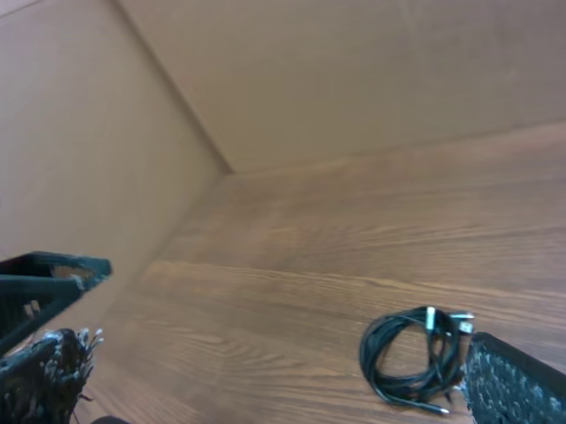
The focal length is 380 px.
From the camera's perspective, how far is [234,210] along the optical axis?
106.7cm

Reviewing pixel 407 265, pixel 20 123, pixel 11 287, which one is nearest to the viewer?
pixel 11 287

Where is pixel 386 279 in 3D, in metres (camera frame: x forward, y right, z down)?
(0.609, 0.164, 0.108)

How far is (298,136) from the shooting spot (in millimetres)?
1015

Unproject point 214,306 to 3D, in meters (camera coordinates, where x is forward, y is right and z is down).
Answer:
(0.784, -0.141, 0.194)

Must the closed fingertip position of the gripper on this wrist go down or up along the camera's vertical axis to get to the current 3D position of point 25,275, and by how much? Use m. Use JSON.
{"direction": "down", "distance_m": 0.024}

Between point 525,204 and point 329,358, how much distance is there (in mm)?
378

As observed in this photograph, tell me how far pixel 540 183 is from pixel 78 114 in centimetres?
102.5

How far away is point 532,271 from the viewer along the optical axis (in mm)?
495

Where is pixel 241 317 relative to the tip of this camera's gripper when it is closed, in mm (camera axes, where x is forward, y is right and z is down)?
(623, -78, 164)

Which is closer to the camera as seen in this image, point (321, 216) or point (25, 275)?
point (25, 275)

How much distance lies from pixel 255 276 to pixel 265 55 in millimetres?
509

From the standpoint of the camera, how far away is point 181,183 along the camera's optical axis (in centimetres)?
120.2

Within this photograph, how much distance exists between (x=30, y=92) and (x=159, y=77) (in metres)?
0.367

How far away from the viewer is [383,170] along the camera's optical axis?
2.768 ft

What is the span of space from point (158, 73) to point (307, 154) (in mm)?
526

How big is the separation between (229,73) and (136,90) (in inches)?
11.98

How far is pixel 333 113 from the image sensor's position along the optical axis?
909 mm

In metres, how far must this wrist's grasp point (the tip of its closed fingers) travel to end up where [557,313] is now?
0.480

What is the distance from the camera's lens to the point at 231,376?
0.621 m

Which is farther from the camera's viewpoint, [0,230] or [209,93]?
[209,93]

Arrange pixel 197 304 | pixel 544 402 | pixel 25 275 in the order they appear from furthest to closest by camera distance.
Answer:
pixel 197 304 > pixel 25 275 > pixel 544 402

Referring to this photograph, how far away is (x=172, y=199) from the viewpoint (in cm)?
117.8

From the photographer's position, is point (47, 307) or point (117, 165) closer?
point (47, 307)

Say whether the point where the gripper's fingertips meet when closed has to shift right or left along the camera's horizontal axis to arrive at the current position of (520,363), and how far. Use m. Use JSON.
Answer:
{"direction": "right", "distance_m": 0.048}

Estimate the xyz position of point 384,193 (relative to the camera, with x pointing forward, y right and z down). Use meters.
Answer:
(0.777, 0.207, -0.037)

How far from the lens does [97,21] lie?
40.15 inches
